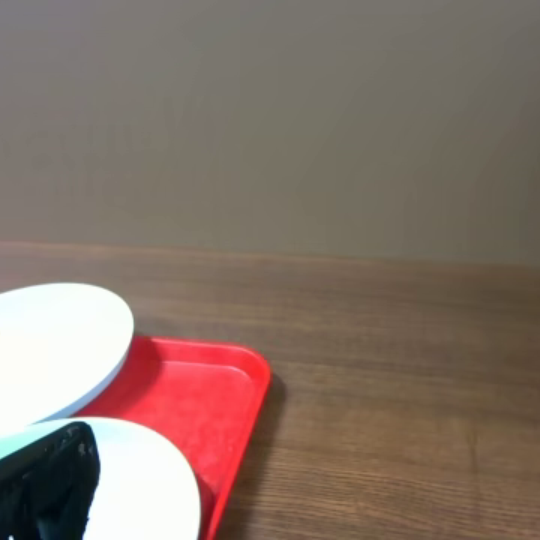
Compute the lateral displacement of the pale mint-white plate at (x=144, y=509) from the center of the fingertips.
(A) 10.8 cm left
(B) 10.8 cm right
A
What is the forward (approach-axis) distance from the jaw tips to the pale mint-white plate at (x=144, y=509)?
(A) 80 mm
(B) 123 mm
B
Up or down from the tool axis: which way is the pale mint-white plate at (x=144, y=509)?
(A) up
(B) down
B
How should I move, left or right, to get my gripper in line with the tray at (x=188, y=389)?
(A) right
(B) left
B
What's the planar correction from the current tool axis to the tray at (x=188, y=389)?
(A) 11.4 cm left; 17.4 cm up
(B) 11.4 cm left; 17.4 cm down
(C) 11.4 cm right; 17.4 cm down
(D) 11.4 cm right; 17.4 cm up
B
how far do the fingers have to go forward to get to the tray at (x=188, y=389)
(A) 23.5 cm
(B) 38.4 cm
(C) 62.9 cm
A
